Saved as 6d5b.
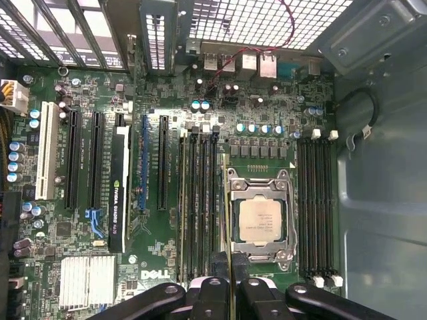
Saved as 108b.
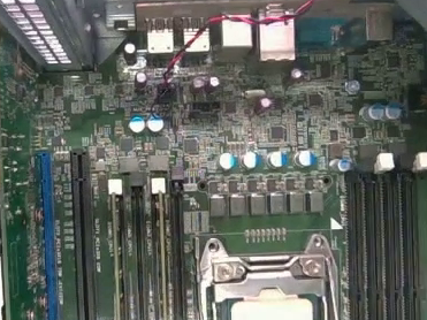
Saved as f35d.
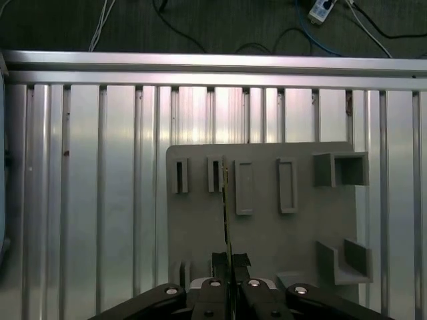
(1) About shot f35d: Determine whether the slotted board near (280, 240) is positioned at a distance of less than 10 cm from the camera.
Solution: no
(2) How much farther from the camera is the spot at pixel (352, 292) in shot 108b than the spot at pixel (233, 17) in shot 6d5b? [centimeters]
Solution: 4.4
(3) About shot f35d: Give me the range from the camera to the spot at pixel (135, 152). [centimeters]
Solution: 29.2
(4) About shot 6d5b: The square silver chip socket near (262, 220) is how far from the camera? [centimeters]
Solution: 26.0
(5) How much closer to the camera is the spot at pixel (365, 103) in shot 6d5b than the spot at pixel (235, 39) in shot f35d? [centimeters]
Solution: 90.6
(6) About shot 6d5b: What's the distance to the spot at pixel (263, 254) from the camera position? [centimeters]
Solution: 26.0
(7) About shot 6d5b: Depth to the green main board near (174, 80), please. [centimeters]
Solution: 26.7
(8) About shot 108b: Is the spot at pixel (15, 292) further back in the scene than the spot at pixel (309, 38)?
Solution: no
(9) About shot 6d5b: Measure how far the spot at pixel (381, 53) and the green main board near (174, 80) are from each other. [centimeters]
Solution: 18.2
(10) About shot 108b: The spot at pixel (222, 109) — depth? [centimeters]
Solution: 24.5
